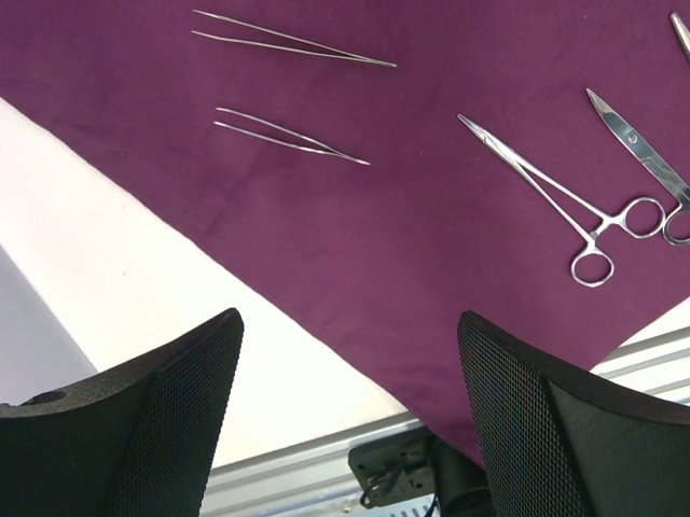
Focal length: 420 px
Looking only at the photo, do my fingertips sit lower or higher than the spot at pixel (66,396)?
In the photo, the fingertips appear higher than the spot at pixel (66,396).
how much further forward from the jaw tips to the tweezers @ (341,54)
17.7 cm forward.
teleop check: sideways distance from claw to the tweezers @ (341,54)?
Roughly 0.6 cm to the left for the tweezers @ (341,54).
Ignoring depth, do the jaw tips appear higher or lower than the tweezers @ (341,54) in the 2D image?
The jaw tips are lower in the 2D image.
